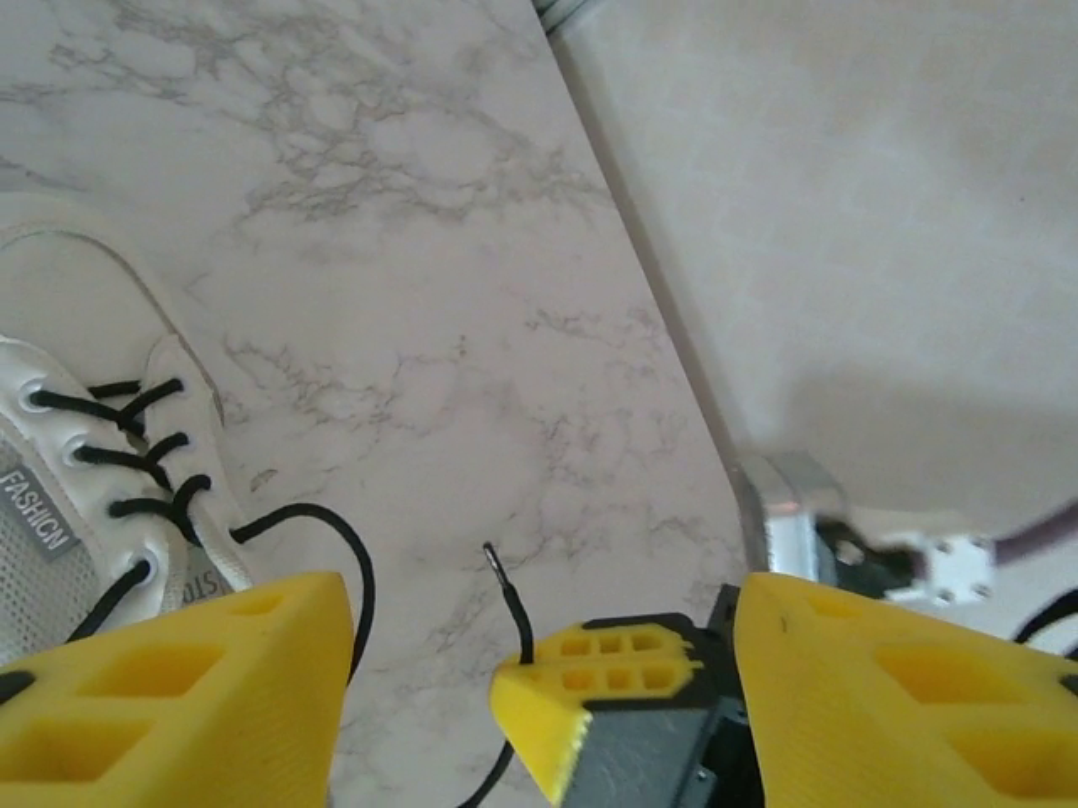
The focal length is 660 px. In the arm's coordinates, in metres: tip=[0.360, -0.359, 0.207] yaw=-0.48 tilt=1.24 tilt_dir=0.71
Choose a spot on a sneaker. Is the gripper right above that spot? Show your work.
Sneaker: at (125, 529)
Where the gripper would land: (103, 703)
Offset right in the picture ≈ -0.028 m, after correcting for the viewing angle (in raw pixels, the point is right of the landing spot)
Offset up in the picture ≈ 0.034 m
Picture right, in the arm's axes = (cos(yaw), sin(yaw)) = (cos(-0.48), sin(-0.48)) = (0.887, -0.462)
Picture up, in the arm's axes = (-sin(yaw), cos(yaw)) = (0.462, 0.887)
Move = offset right × picture right + offset up × picture up = -0.028 × (0.887, -0.462) + 0.034 × (0.462, 0.887) = (-0.009, 0.043) m
New position = tip + move = (0.360, -0.359) + (-0.009, 0.043) = (0.351, -0.316) m
Distance to move = √((-0.009)² + 0.043²) = 0.044 m
Lined up (within 0.02 m)? 0.044 ≥ 0.02, so no
